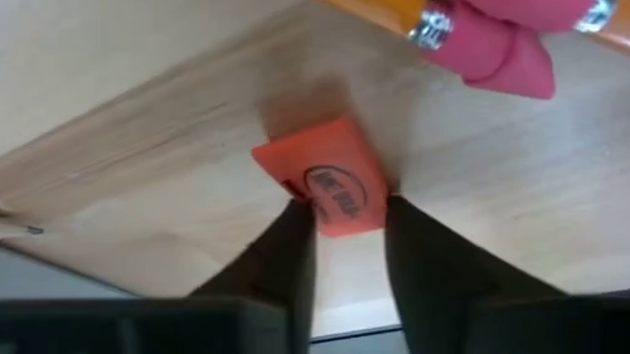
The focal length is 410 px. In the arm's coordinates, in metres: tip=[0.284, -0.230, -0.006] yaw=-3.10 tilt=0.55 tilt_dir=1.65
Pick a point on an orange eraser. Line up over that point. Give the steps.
Orange eraser: pixel (323, 178)
Going straight down, the gripper lands at: (350, 214)
Gap right in the image ≈ -0.008 m
Gap up in the image ≈ 0.022 m
Image right, in the arm's axes = (cos(yaw), sin(yaw)) = (cos(-3.10), sin(-3.10)) = (-0.999, -0.042)
Image up, in the arm's axes = (-sin(yaw), cos(yaw)) = (0.042, -0.999)
Move = gap right * image right + gap up * image up = -0.008 * (-0.999, -0.042) + 0.022 * (0.042, -0.999) = (0.009, -0.022) m
New position = tip + move = (0.284, -0.230) + (0.009, -0.022) = (0.293, -0.252) m
Distance to move = sqrt(0.009^2 + (-0.022)^2) = 0.024 m
Lined up before moving (within 0.02 m)? 0.024 >= 0.02, so no
